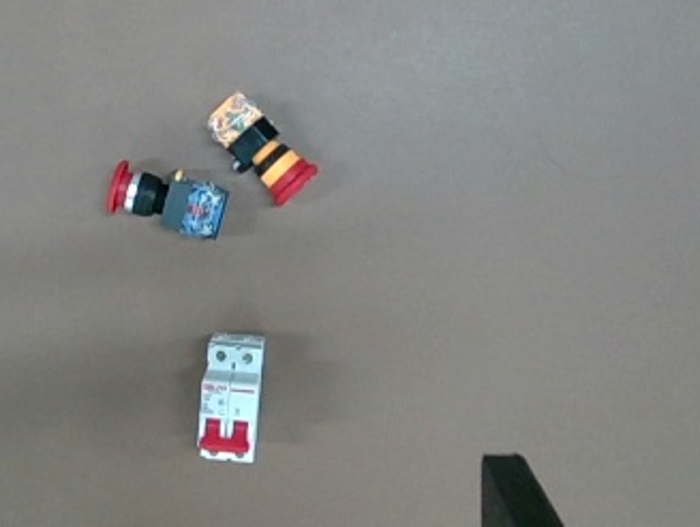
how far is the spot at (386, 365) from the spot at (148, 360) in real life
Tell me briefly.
Roughly 0.167 m.
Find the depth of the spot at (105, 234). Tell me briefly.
I'd say 0.571 m.
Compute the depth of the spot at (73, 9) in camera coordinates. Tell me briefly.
About 0.545 m from the camera.
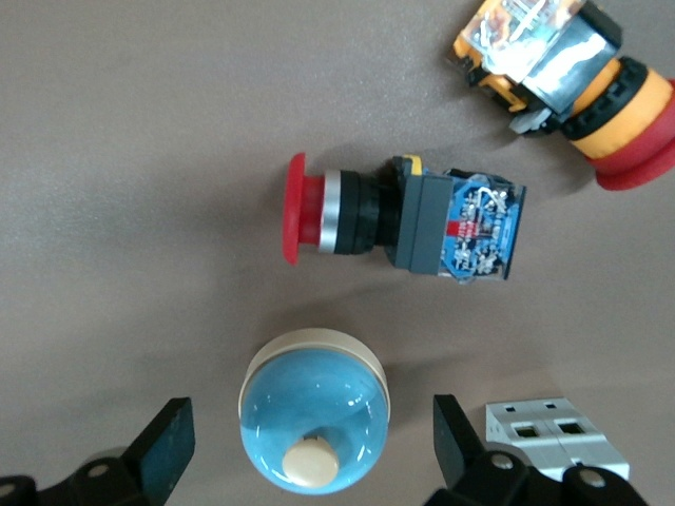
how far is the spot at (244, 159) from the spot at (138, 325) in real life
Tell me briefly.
Roughly 0.085 m.
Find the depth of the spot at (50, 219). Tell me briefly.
I'd say 0.162 m.
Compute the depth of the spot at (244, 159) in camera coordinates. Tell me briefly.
About 0.155 m from the camera.
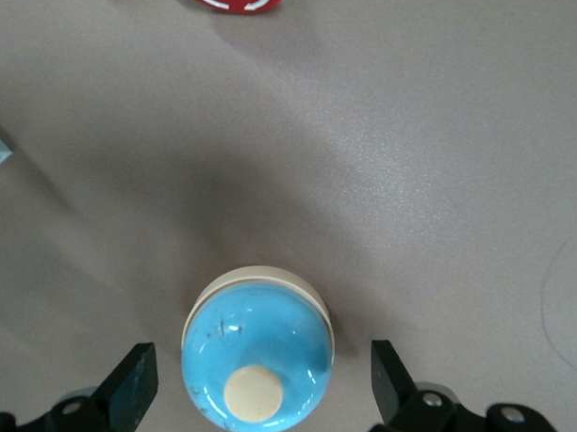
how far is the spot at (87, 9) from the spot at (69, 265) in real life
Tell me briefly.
Roughly 0.104 m.
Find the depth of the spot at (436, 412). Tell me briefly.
I'd say 0.099 m.
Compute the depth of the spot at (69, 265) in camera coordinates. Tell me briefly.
About 0.155 m from the camera.
